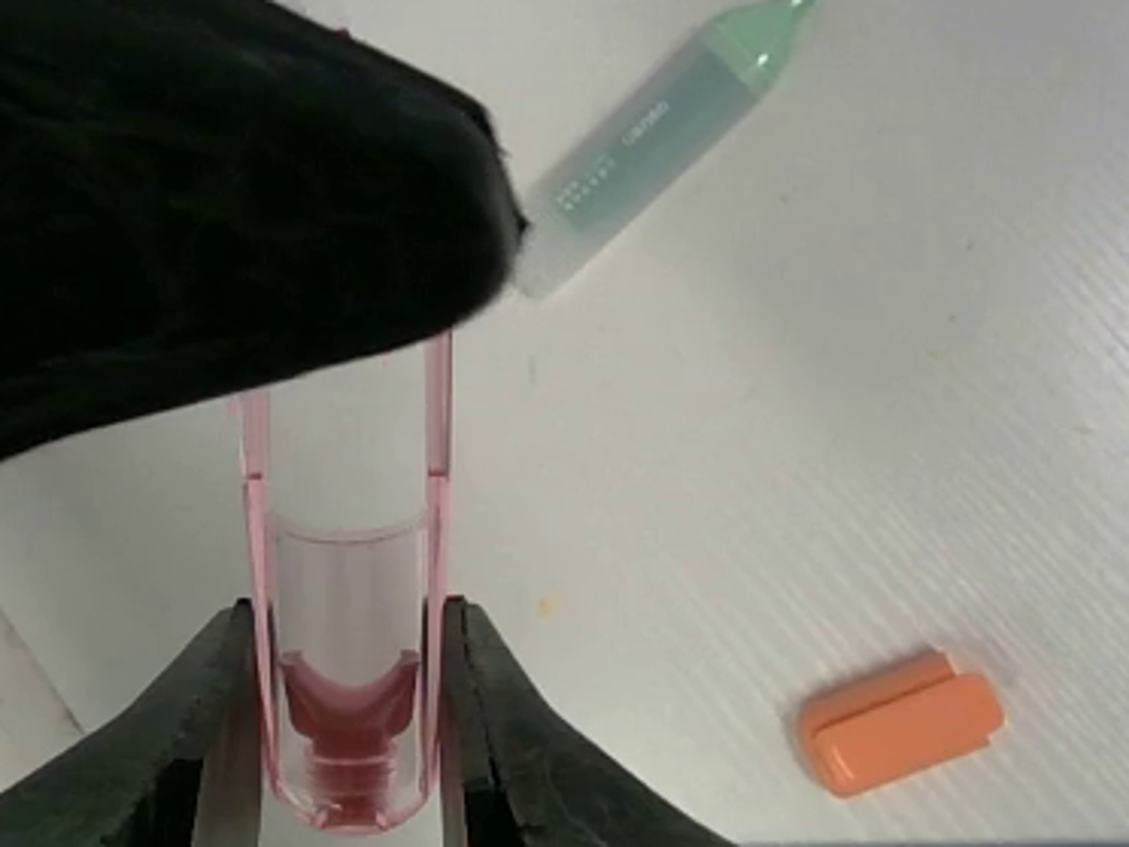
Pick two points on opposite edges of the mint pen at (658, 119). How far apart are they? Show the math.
Physical size ≈ 2.5 cm
Opposite edges: (632, 92), (697, 160)
Size in the image = sqrt((697 - 632)^2 + (160 - 92)^2) = 94 px
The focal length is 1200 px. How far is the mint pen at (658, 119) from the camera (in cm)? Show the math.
Depth = focal length * physical size / size in the image = 1200 * 2.5 / 94 = 31.9 cm
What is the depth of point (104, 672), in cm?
37.5
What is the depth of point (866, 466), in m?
0.293
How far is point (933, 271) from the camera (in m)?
0.286
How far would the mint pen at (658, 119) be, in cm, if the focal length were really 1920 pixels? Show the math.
Depth = focal length * physical size / size in the image = 1920 * 2.5 / 94 = 51.1 cm
